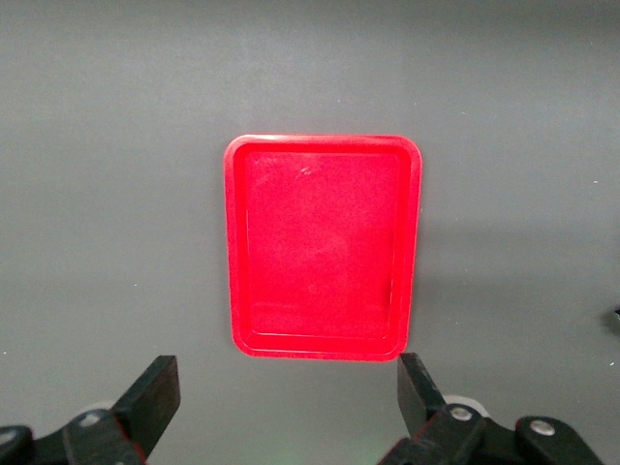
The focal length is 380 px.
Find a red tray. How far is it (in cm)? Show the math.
Location: (322, 207)
Edge pixels: (318, 357), (323, 135)
Size in the image = √((323 − 318)² + (357 − 135)²) = 222 px
True size ≈ 32.8 cm
Depth = focal length × true size / size in the image = 380 × 32.8 / 222 = 56.1 cm
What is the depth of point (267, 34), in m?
0.489
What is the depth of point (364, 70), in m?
0.493
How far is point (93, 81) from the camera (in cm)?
51.5
